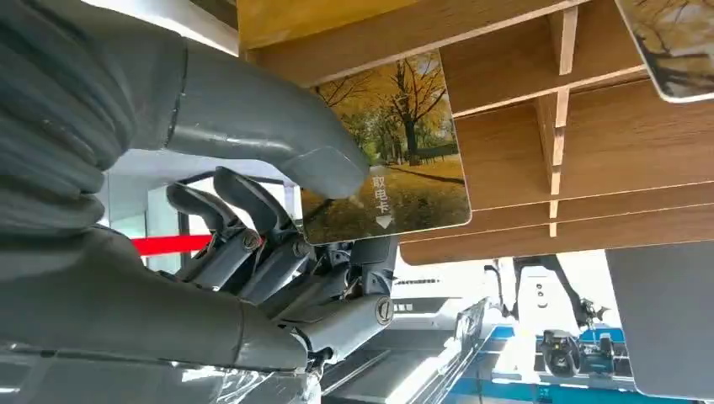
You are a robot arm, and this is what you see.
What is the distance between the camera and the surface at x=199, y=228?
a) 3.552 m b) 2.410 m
a
